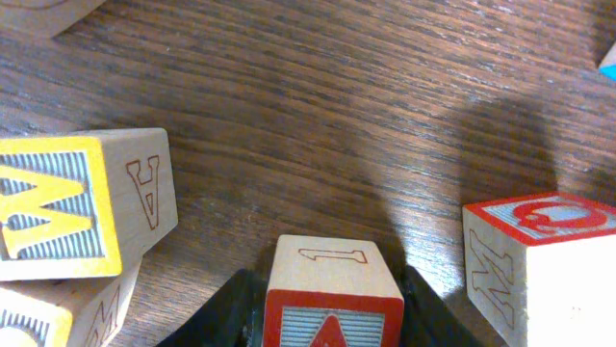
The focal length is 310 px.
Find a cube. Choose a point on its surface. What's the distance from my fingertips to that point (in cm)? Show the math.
Where the fingertips would meet: at (304, 287), depth ≈ 9.5 cm
Cube: at (334, 300), depth ≈ 6.9 cm
Forward = object depth - fingertip depth = 6.9 - 9.5 = -2.6 cm
Right of the fingertips ≈ 0.7 cm
Down from the fingertips ≈ -0.6 cm
Total distance = sqrt(forward^2 + right^2 + down^2) = sqrt((-2.6)^2 + 0.7^2 + (-0.6)^2) = 2.8 cm
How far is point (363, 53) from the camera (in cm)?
8.8
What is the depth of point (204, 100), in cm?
9.1
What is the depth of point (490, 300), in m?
0.08
